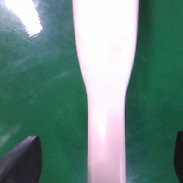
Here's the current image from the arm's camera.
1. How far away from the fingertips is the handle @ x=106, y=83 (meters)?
0.043
